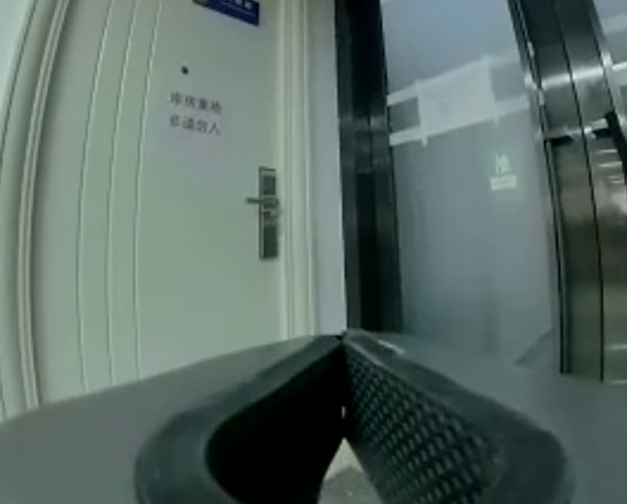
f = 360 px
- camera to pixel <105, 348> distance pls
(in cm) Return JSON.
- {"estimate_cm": 97.5}
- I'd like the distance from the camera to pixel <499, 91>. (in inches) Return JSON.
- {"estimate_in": 41.4}
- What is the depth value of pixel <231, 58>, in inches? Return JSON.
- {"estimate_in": 45.8}
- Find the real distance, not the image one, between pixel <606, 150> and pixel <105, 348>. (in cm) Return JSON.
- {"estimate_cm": 153.6}
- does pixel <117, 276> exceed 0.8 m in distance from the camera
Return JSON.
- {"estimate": true}
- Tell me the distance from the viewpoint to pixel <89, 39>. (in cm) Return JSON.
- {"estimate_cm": 84.5}
